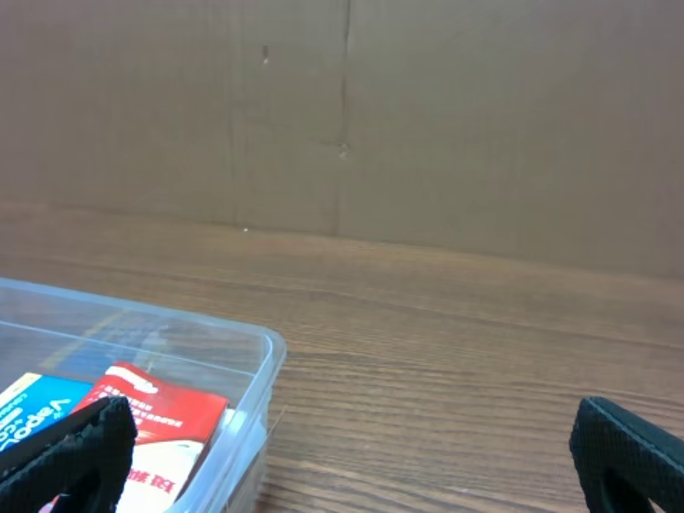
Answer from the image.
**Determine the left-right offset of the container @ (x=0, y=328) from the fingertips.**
Left: 0.244 m.

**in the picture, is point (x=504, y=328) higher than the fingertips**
Yes.

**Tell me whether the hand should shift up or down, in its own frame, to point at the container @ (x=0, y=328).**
Down.

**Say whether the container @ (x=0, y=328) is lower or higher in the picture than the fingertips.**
Higher.

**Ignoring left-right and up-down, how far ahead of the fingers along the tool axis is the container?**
0.197 m.

